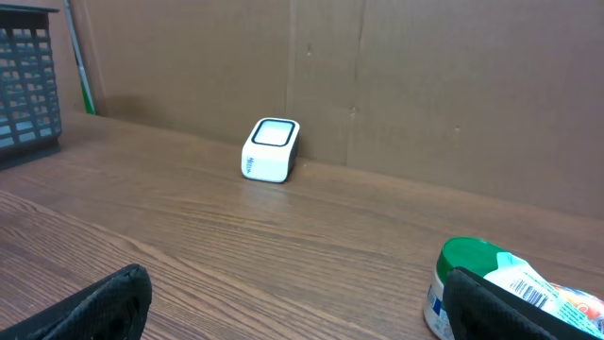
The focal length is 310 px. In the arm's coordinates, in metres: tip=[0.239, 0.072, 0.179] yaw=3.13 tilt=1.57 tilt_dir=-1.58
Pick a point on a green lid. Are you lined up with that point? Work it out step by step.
Green lid: pixel (468, 253)
Where the gripper would land if lowered vertically: below the picture
Gap right in the picture ≈ 0.157 m
Gap up in the picture ≈ 0.148 m
Picture right, in the arm's axes = (cos(yaw), sin(yaw)) = (cos(3.13), sin(3.13)) = (-1.000, 0.012)
Picture up, in the arm's axes = (-sin(yaw), cos(yaw)) = (-0.012, -1.000)
Move = gap right × picture right + gap up × picture up = 0.157 × (-1.000, 0.012) + 0.148 × (-0.012, -1.000) = (-0.159, -0.146) m
Target = tip + move = (0.239, 0.072) + (-0.159, -0.146) = (0.080, -0.074) m
Distance to move = √((-0.159)² + (-0.146)²) = 0.216 m
Lined up (within 0.02 m)? 0.216 ≥ 0.02, so no
